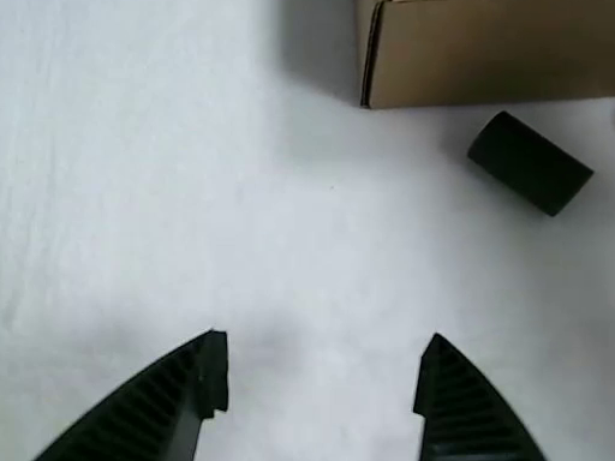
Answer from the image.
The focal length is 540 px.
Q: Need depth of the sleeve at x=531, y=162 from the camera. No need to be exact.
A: 18 cm
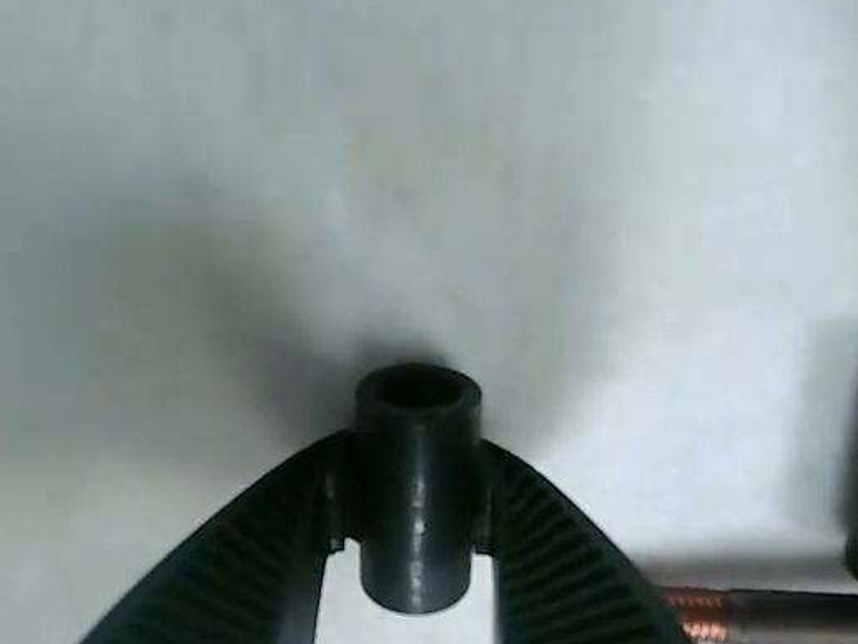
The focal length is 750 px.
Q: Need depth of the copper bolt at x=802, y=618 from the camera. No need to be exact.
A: 15 cm
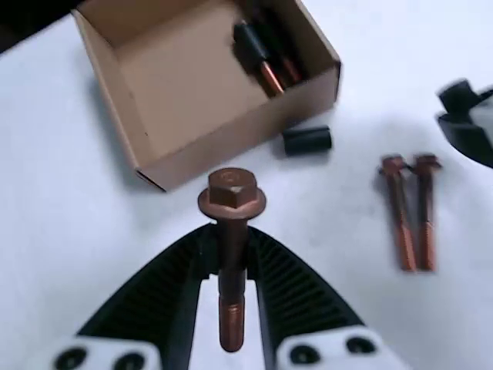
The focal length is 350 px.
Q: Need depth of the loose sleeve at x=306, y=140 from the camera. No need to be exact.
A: 26 cm
